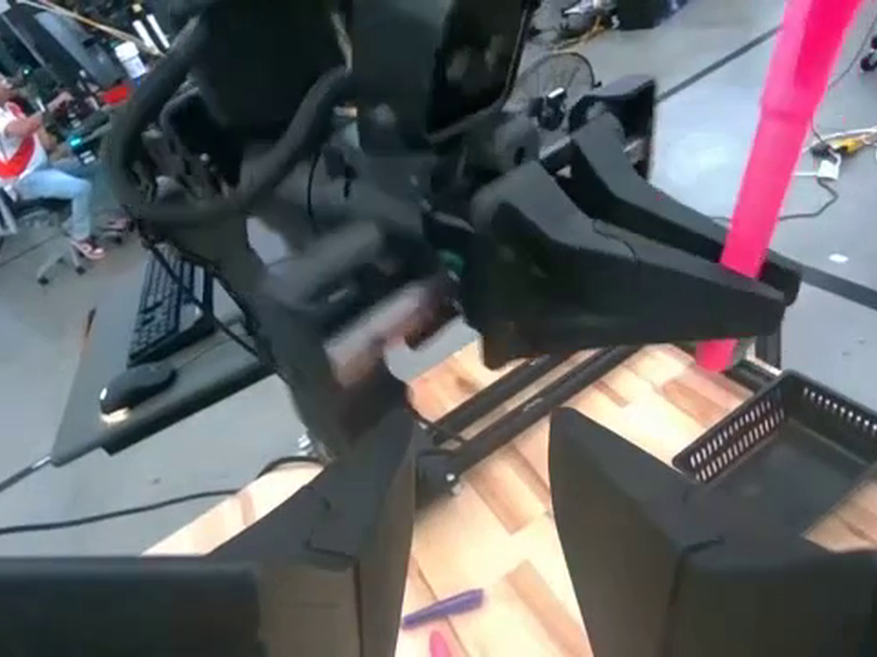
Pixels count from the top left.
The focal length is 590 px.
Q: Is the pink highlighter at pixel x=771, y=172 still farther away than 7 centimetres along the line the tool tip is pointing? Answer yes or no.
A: no
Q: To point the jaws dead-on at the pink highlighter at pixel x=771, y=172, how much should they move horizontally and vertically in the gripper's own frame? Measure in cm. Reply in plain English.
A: To center the pink highlighter at pixel x=771, y=172 on the tool axis, the gripper moves 7.0 centimetres to the right and 4.3 centimetres up.
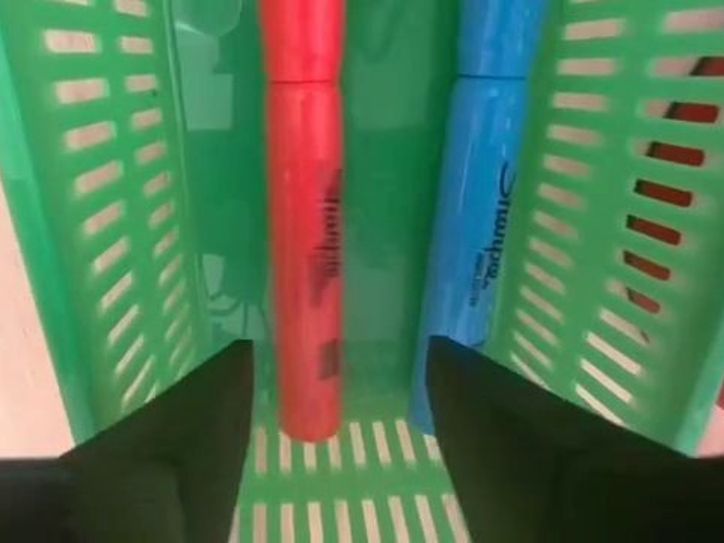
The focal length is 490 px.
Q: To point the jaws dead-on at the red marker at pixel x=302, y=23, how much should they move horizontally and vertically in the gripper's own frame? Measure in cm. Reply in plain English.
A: To center the red marker at pixel x=302, y=23 on the tool axis, the gripper moves 0.9 centimetres to the left and 6.8 centimetres up.
